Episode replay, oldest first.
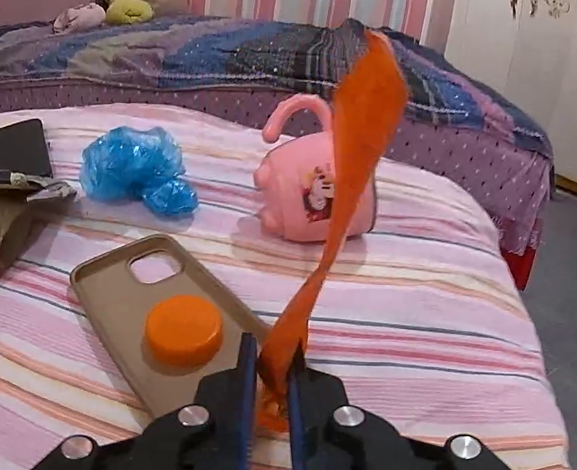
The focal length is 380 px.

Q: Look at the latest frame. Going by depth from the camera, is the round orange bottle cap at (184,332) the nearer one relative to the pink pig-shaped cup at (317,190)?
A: yes
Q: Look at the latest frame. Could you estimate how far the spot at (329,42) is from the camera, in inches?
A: 48.8
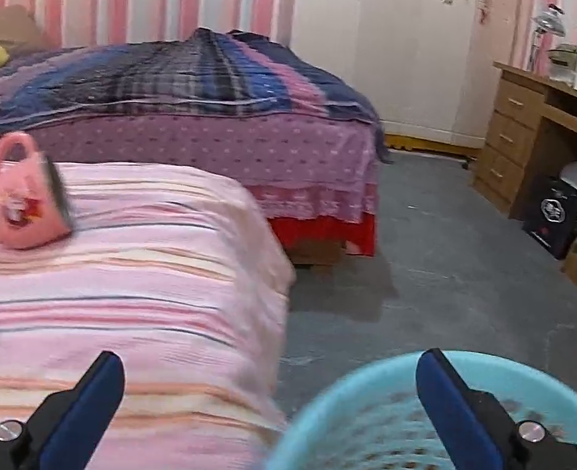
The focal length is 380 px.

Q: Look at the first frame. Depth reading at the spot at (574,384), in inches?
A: 30.7
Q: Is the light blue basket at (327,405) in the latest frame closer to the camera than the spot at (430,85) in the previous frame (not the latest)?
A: yes
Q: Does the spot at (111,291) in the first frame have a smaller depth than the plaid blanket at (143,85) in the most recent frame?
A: yes
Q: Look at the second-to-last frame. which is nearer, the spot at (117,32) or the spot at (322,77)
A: spot at (322,77)
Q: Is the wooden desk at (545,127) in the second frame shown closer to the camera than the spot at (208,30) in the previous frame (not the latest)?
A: no
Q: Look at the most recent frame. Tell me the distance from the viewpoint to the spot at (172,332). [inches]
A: 8.8
